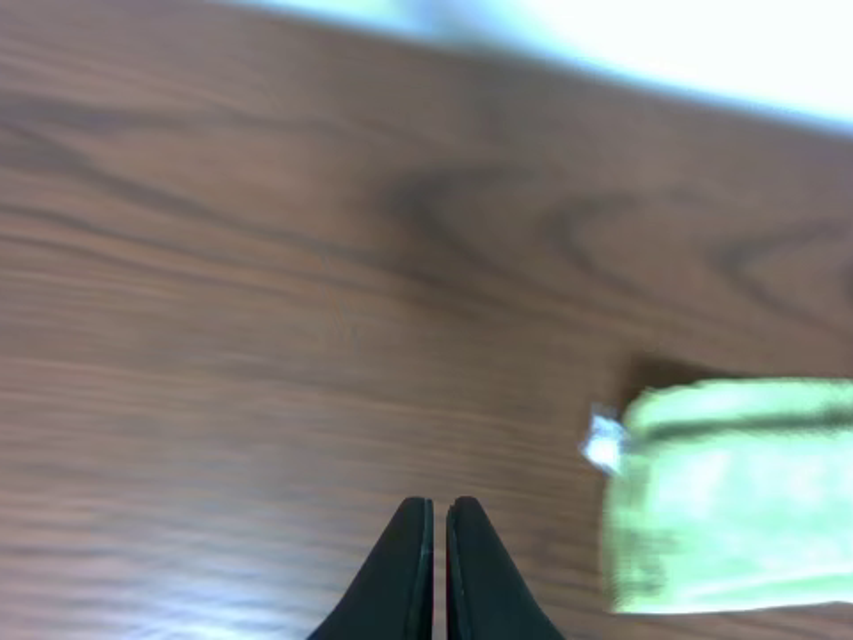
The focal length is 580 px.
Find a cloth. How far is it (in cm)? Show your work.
Location: (805, 489)
Opposite edges: (799, 379), (804, 603)
Span in the image = sqrt((804 - 799)^2 + (603 - 379)^2) = 224 px
Actual span: about 12.9 cm
Depth = focal length * actual span / span in the image = 580 * 12.9 / 224 = 33.4 cm
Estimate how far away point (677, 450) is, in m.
0.33
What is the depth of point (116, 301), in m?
0.29
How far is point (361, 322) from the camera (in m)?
0.31
